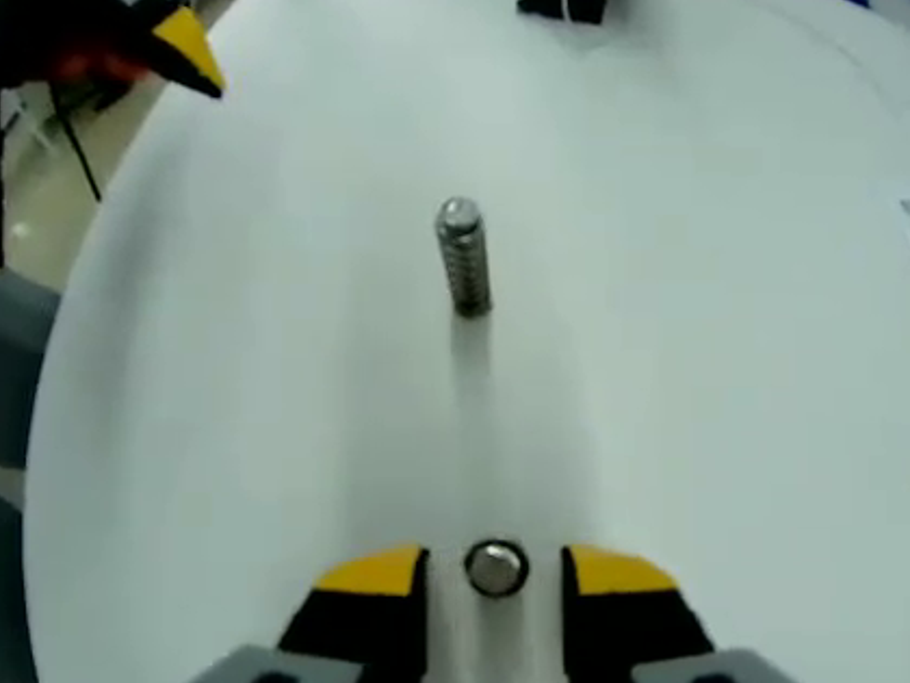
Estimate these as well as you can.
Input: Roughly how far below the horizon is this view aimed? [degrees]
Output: 64 degrees
